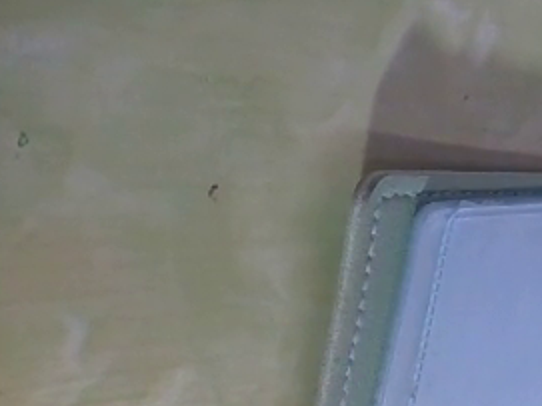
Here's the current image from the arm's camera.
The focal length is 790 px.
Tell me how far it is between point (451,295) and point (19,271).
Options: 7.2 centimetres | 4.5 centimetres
7.2 centimetres
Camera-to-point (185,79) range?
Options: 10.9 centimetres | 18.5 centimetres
10.9 centimetres
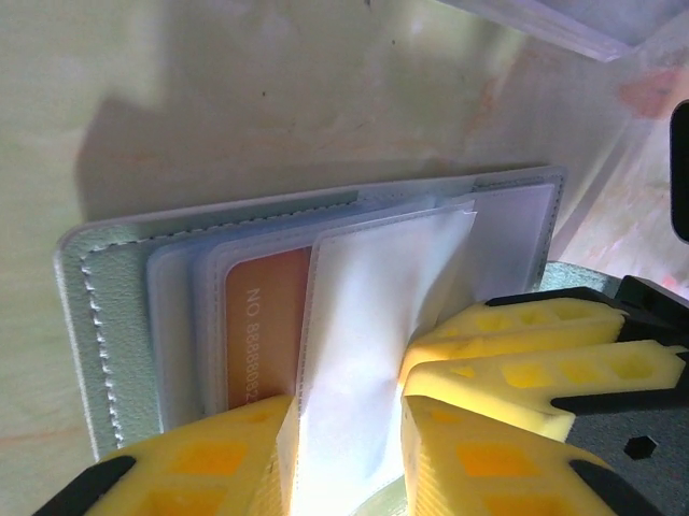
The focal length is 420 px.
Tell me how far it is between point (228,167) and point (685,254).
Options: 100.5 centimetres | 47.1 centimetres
47.1 centimetres
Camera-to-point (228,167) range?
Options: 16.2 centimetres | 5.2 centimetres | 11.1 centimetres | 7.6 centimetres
7.6 centimetres
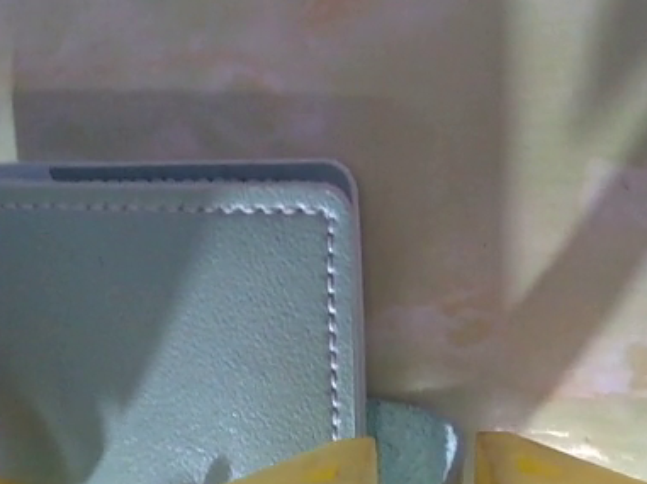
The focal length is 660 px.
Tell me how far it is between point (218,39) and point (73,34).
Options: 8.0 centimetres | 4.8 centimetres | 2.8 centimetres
2.8 centimetres
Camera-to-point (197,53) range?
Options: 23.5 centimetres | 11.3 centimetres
11.3 centimetres
